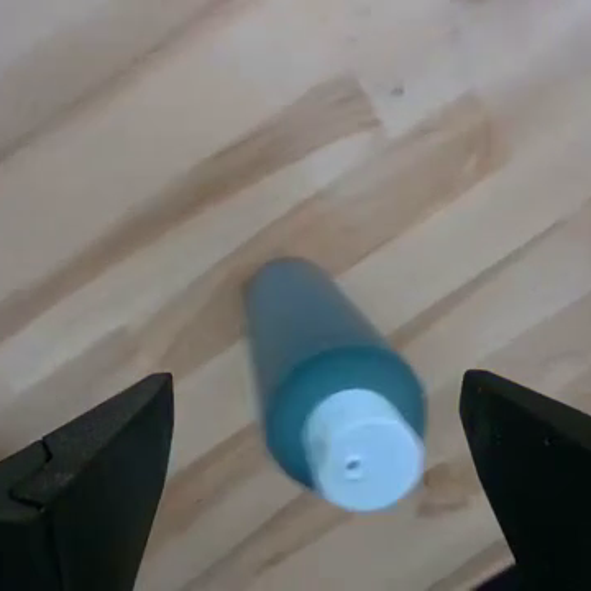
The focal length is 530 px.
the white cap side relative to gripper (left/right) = right
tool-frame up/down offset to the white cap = down 2.5 cm
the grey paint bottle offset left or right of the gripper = right 0.9 cm
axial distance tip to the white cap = 1.8 cm
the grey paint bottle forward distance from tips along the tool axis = 3.3 cm
